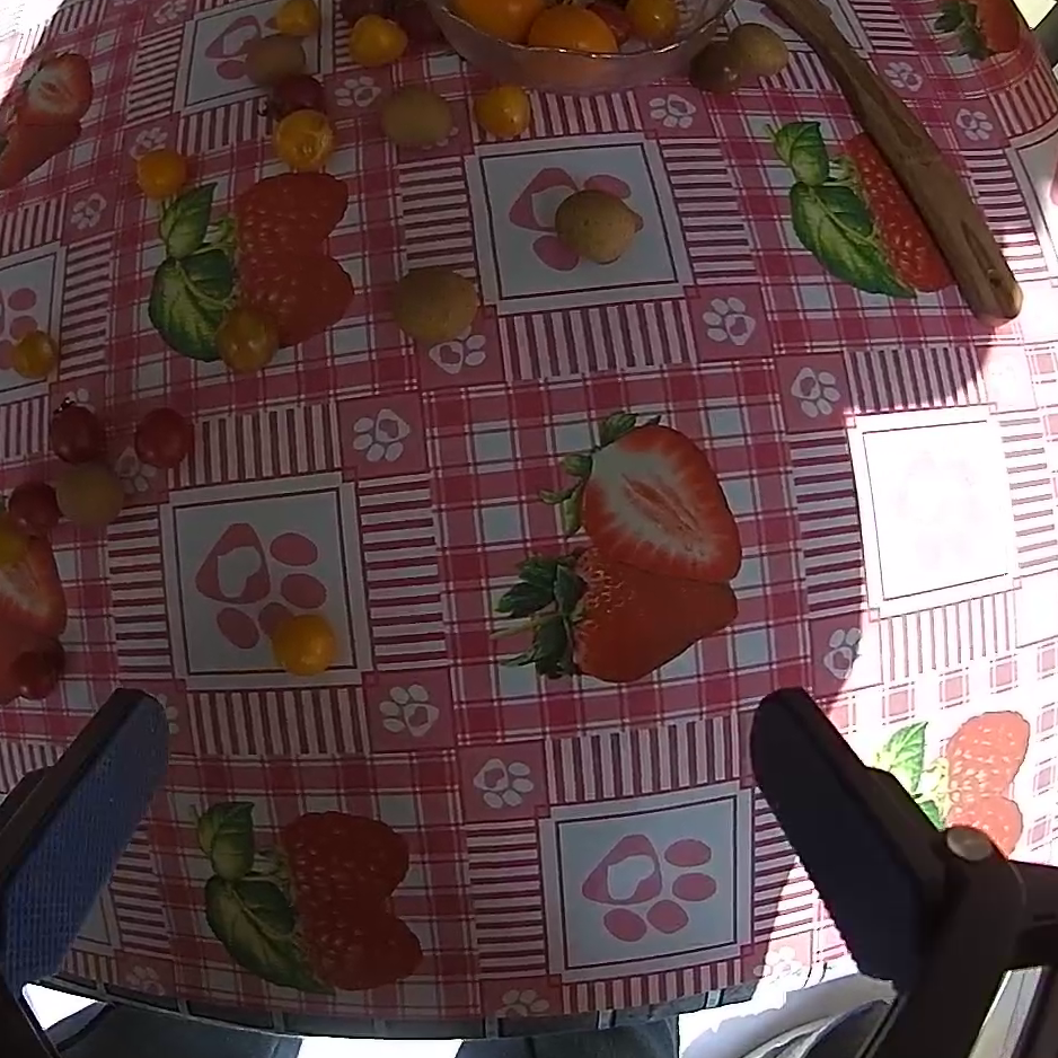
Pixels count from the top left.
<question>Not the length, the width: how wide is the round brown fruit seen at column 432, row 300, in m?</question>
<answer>About 0.028 m</answer>
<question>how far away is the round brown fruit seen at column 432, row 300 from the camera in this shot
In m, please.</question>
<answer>About 0.219 m</answer>
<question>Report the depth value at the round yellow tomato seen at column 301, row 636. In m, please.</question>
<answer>About 0.221 m</answer>
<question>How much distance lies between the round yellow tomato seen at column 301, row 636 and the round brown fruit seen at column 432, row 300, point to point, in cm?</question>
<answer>About 11.8 cm</answer>
